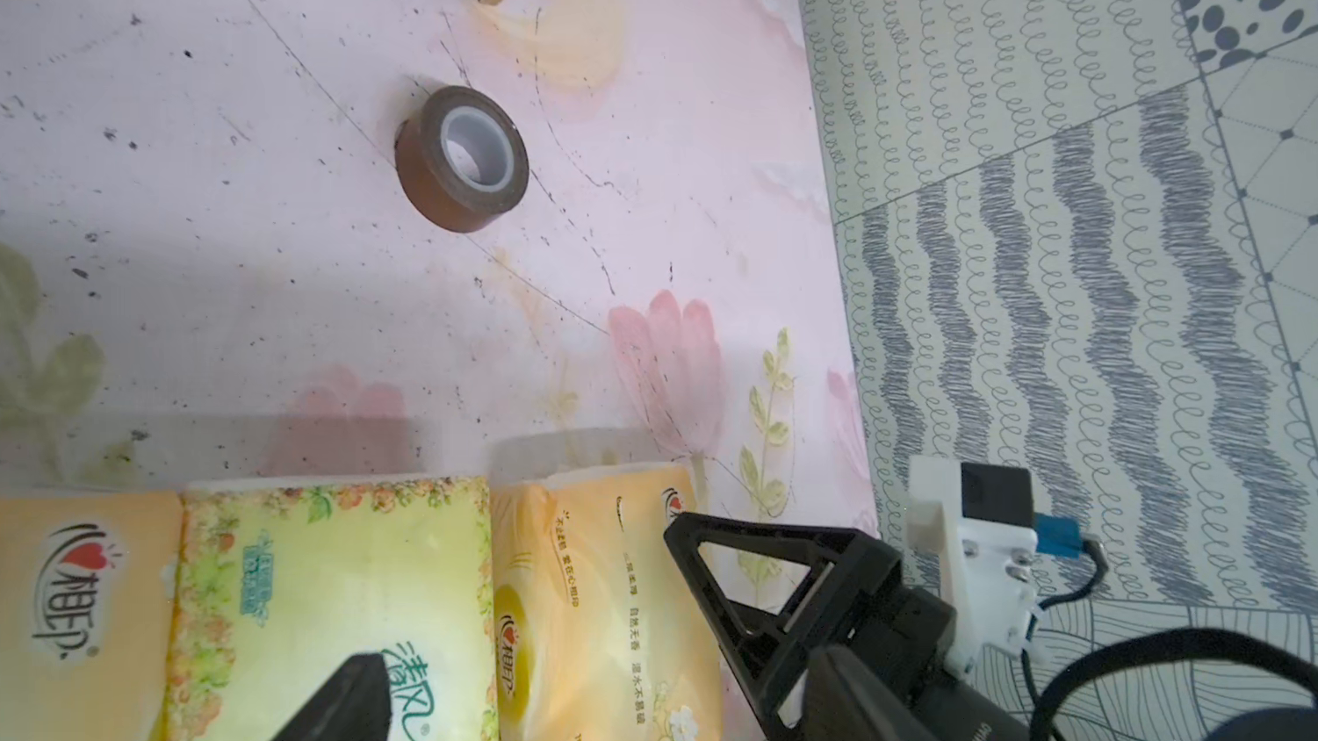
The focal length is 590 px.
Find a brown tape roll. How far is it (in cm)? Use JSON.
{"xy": [459, 139], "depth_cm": 26.5}
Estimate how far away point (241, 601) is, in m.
0.157
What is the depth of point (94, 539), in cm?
14.0
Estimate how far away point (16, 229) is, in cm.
17.9
